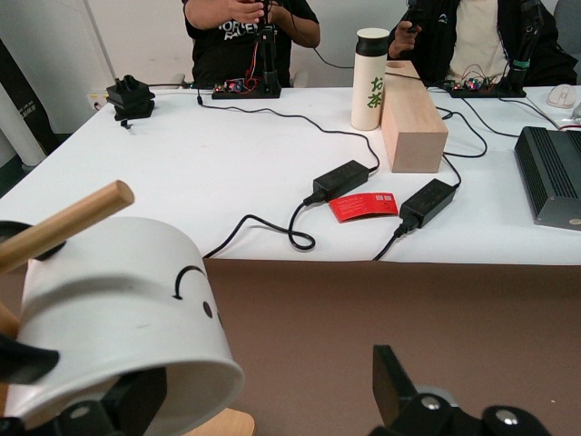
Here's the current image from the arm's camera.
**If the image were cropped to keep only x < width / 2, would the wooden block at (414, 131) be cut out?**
Yes.

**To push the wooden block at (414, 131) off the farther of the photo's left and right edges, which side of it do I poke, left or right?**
Right.

